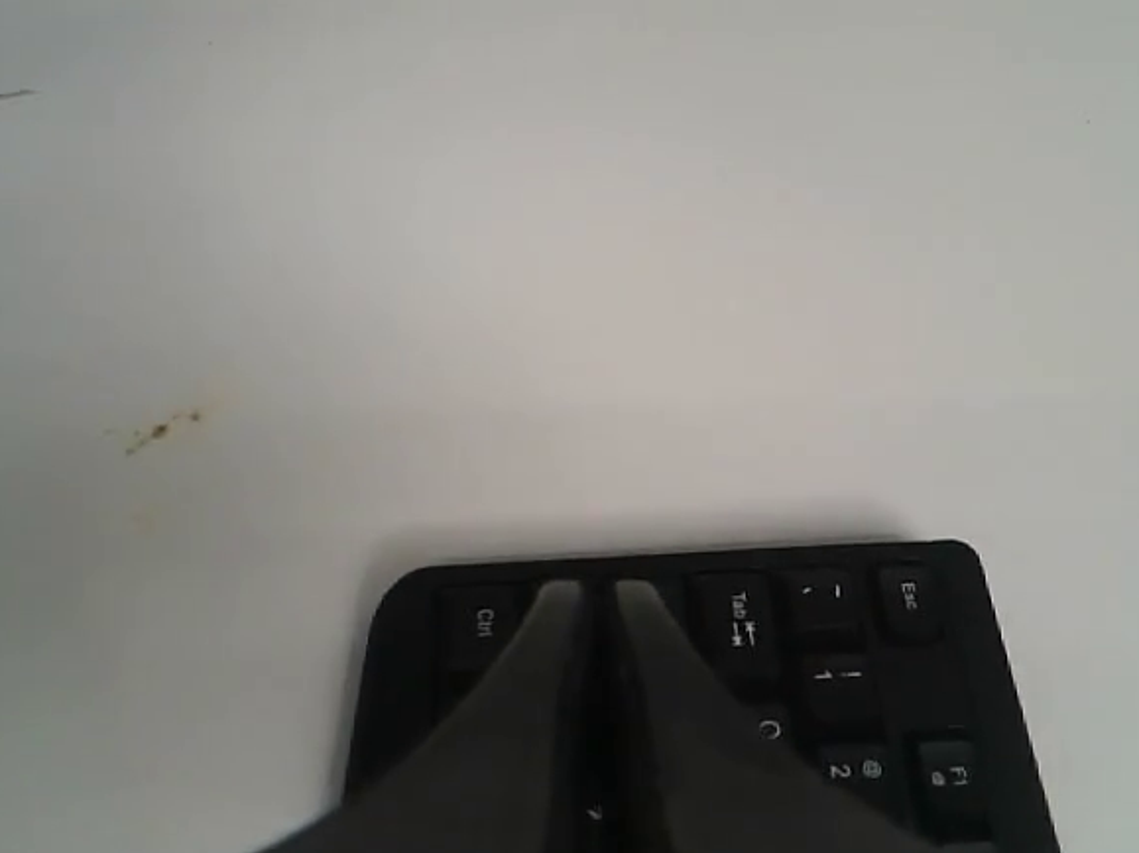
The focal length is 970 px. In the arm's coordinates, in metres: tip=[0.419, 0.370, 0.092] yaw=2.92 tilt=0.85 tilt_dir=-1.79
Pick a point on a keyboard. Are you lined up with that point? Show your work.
Keyboard: at (858, 649)
Going straight down, the gripper lands at: (579, 812)
Gap right in the image ≈ 0.060 m
Gap up in the image ≈ 0.031 m
Image right, in the arm's axes = (cos(yaw), sin(yaw)) = (cos(2.92), sin(2.92)) = (-0.976, 0.220)
Image up, in the arm's axes = (-sin(yaw), cos(yaw)) = (-0.220, -0.976)
Move = gap right × image right + gap up × image up = 0.060 × (-0.976, 0.220) + 0.031 × (-0.220, -0.976) = (-0.065, -0.017) m
Target = tip + move = (0.419, 0.370) + (-0.065, -0.017) = (0.354, 0.353) m
Distance to move = √((-0.065)² + (-0.017)²) = 0.067 m
Lined up (within 0.02 m)? 0.067 ≥ 0.02, so no
